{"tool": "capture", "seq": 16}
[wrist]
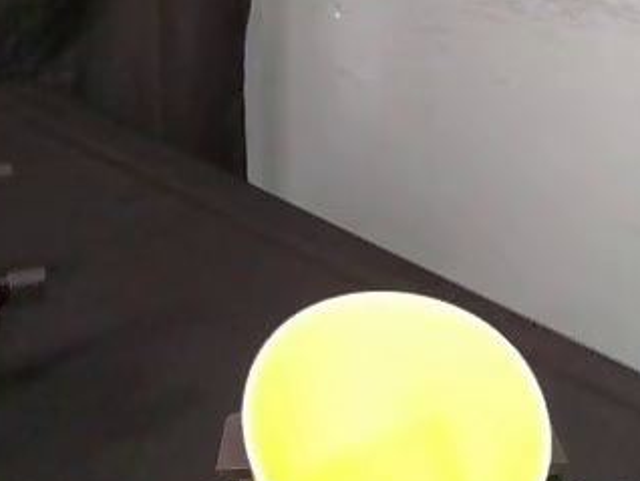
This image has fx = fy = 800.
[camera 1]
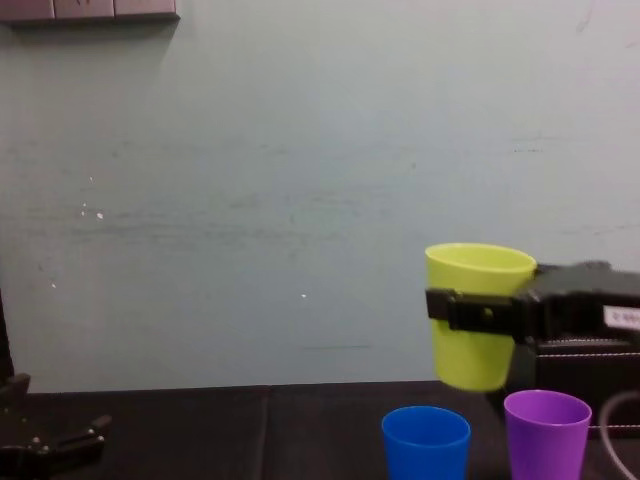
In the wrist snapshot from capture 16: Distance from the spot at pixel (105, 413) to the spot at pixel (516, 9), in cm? 52.8
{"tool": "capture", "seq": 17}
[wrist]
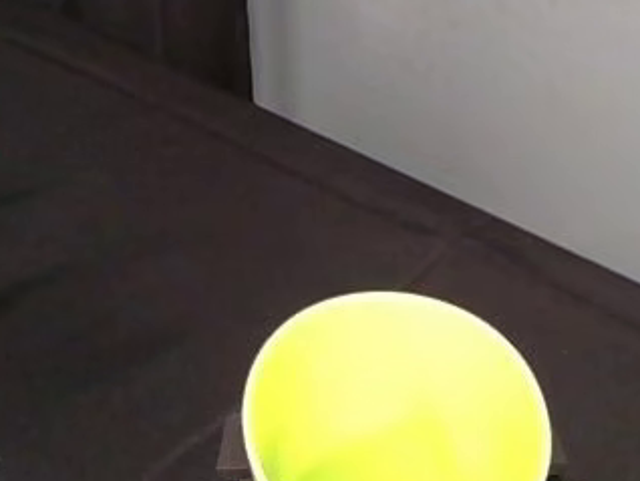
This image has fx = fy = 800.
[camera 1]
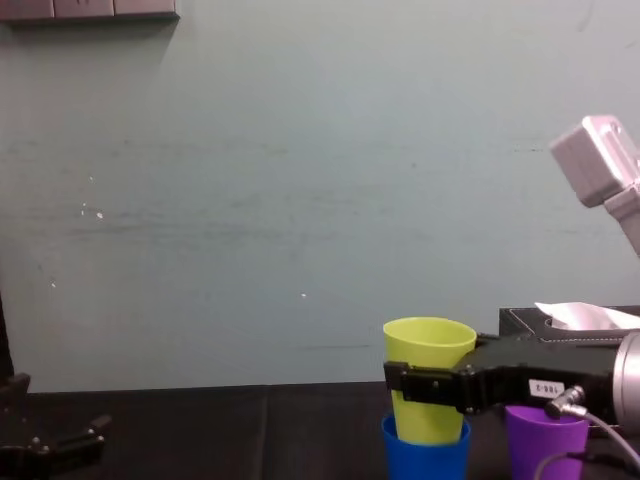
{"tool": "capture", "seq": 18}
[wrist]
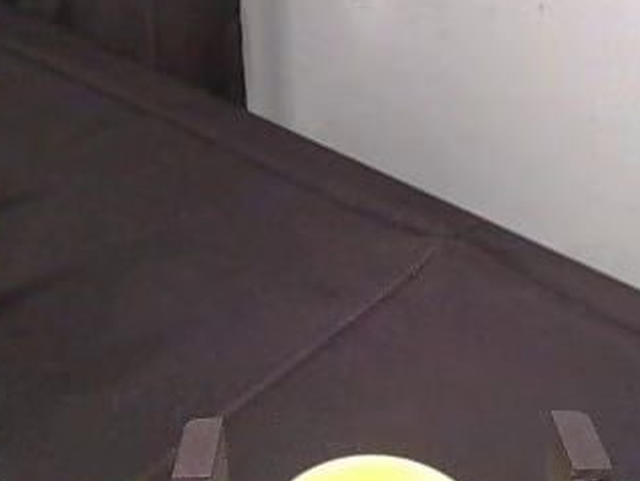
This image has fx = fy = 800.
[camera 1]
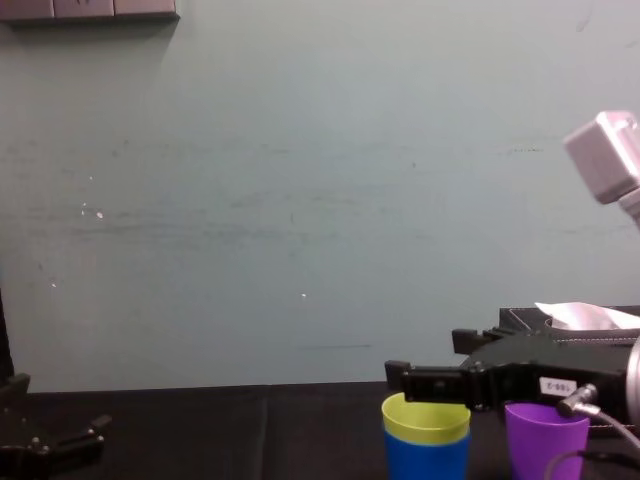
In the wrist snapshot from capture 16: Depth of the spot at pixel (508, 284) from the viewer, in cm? 87.2
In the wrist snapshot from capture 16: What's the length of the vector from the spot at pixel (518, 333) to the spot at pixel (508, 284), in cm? 36.0
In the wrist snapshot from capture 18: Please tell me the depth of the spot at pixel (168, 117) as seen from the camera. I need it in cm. 59.9
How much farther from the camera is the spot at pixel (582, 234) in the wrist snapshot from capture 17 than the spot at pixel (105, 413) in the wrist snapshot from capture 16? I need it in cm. 31.2
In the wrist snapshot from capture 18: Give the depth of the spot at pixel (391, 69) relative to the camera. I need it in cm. 84.5
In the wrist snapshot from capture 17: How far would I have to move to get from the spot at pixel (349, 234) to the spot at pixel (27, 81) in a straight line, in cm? 32.4
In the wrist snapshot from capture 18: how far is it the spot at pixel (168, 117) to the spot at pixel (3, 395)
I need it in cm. 28.6
